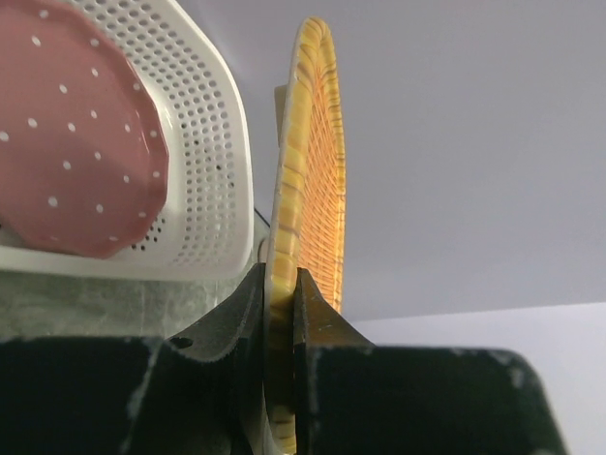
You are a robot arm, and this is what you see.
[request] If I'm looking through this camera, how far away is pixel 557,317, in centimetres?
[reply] About 92.4 cm
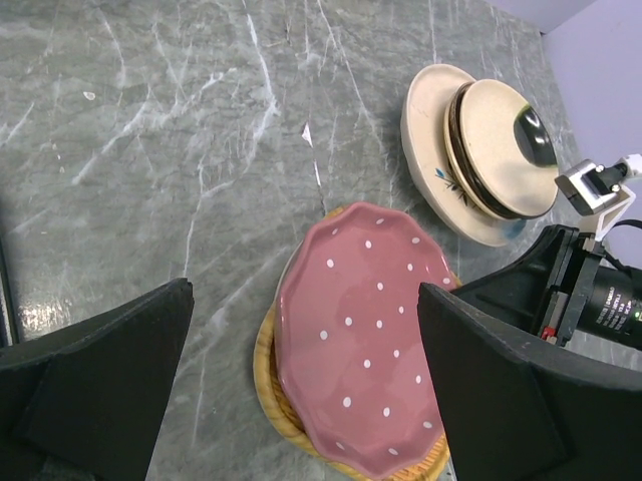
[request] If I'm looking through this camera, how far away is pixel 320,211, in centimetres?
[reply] About 35.3 cm
